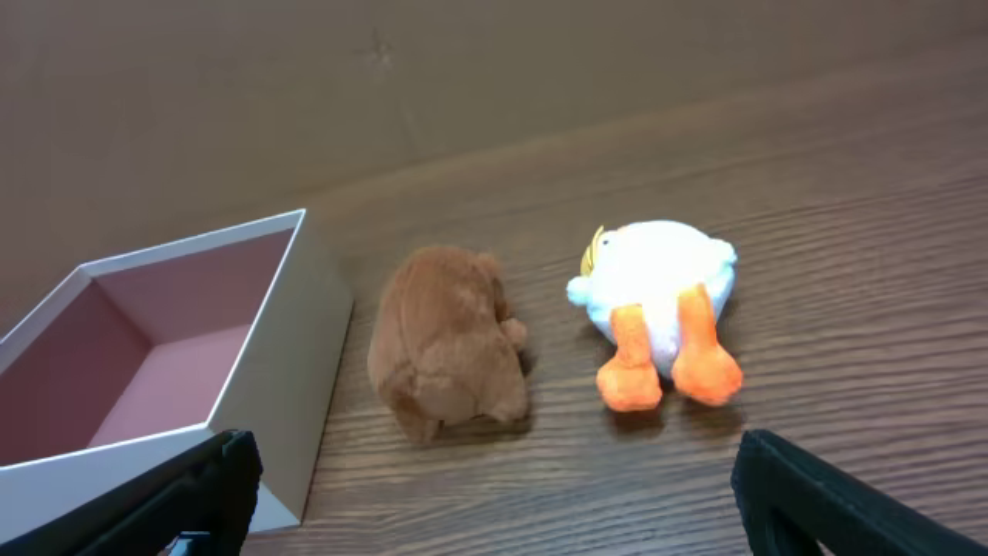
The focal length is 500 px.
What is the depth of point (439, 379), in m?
0.255
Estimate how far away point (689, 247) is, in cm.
27.0
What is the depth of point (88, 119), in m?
0.580
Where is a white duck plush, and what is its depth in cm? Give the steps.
Position in the image: (653, 284)
Edges: (649, 221), (658, 402)
Apparent size = √((658 − 649)² + (402 − 221)²) = 181 px
Real size ≈ 10.1 cm
Depth = focal length × real size ÷ apparent size = 500 × 10.1 ÷ 181 = 27.9 cm
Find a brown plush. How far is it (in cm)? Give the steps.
Position in the image: (448, 342)
Edges: (422, 249), (464, 418)
Apparent size = √((464 − 422)² + (418 − 249)²) = 174 px
Real size ≈ 9.7 cm
Depth = focal length × real size ÷ apparent size = 500 × 9.7 ÷ 174 = 27.9 cm
